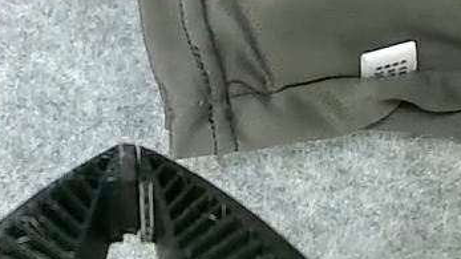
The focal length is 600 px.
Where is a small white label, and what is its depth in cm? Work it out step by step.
Location: (389, 59)
Endpoints: (358, 65), (417, 55)
Size in pixels = √((417 − 358)² + (65 − 55)²) = 60 px
Physical size ≈ 1.8 cm
Distance from the camera = focal length × physical size / size in pixels = 600 × 1.8 / 60 = 18.0 cm
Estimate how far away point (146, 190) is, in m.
0.117
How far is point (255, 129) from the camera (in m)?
0.189
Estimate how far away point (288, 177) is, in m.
0.197
